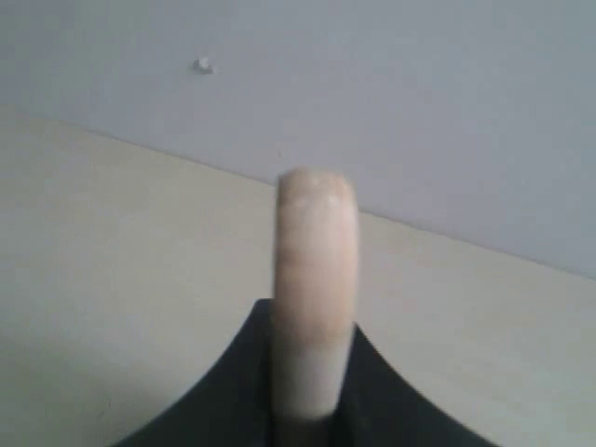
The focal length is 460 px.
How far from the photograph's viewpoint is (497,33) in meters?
0.33

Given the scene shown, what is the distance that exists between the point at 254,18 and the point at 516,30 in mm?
209

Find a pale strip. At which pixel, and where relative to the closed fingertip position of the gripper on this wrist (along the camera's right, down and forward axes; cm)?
[316,270], offset (0.1, -2.4, -5.1)

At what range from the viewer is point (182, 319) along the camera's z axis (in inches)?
14.57

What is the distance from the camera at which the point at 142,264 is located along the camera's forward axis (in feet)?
1.36

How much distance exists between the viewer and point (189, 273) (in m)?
0.41

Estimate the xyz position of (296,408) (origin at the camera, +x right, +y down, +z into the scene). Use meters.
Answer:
(0.000, 0.036, 0.081)

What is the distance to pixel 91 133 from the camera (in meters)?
0.58

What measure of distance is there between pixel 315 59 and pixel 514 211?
0.723ft

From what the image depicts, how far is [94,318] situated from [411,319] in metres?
0.25

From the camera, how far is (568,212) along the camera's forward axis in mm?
387

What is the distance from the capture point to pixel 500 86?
0.35 m

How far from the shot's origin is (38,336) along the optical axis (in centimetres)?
35.5

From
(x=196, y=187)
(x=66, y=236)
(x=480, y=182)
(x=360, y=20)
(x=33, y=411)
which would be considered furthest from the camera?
(x=196, y=187)

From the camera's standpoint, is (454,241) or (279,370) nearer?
(279,370)

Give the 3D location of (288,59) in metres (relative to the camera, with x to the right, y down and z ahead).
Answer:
(-0.007, -0.131, 0.411)

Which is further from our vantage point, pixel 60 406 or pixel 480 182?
pixel 480 182

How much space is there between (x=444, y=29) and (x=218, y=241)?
0.27 meters
